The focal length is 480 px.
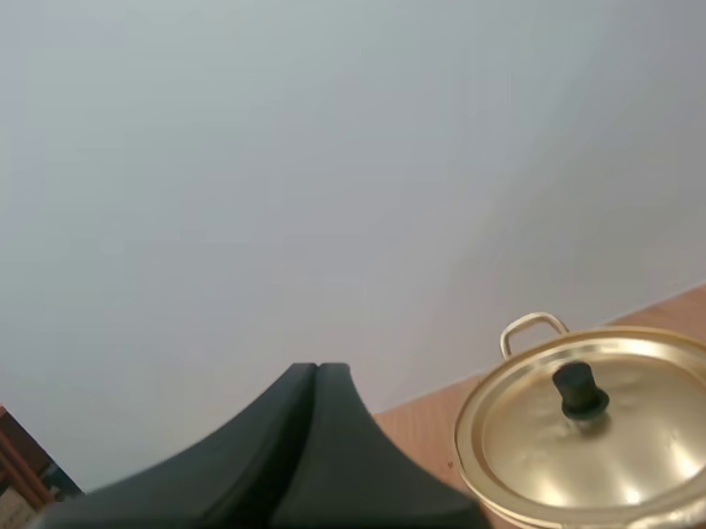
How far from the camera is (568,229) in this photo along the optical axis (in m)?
0.449

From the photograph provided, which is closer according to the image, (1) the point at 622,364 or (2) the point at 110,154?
(1) the point at 622,364

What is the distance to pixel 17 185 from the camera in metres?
0.462

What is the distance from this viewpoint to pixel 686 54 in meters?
0.390

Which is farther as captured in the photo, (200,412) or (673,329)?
(200,412)

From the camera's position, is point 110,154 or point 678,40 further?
point 110,154

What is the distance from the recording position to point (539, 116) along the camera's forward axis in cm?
41.3

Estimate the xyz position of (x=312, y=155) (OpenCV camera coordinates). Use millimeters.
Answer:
(-36, -98, 435)

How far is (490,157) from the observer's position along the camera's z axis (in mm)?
427

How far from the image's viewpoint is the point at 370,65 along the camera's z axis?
1.328 ft

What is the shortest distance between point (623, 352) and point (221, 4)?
0.407m

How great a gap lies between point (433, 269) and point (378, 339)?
0.095 meters

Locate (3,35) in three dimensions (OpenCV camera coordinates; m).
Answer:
(-0.295, -0.194, 0.413)

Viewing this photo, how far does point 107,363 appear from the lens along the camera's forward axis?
20.81 inches

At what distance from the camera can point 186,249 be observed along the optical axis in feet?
1.566

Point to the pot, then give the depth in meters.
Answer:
(609, 433), 0.256 meters

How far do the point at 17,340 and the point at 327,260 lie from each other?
0.351 meters

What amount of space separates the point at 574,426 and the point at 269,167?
322 millimetres
